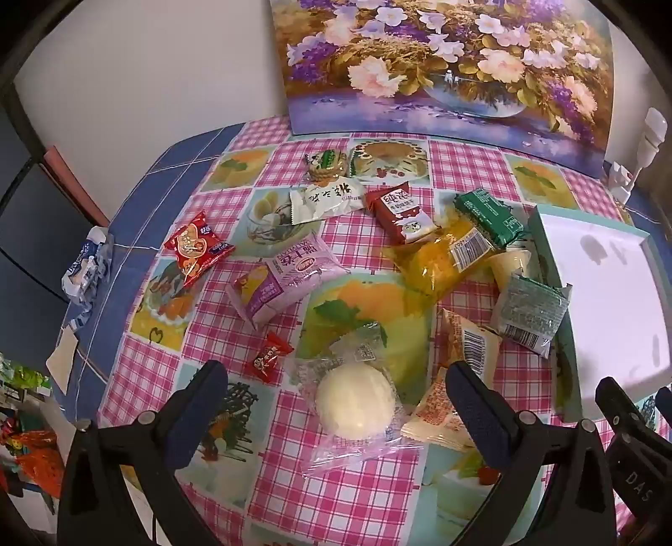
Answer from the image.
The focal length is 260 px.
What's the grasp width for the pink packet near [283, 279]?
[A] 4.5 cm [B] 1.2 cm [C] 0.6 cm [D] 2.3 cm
[A] 4.5 cm
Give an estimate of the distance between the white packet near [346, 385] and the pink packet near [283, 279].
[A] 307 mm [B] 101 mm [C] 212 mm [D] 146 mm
[B] 101 mm
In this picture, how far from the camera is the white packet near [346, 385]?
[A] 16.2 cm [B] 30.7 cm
[A] 16.2 cm
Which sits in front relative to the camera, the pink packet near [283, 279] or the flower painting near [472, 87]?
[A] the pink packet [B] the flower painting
[A] the pink packet
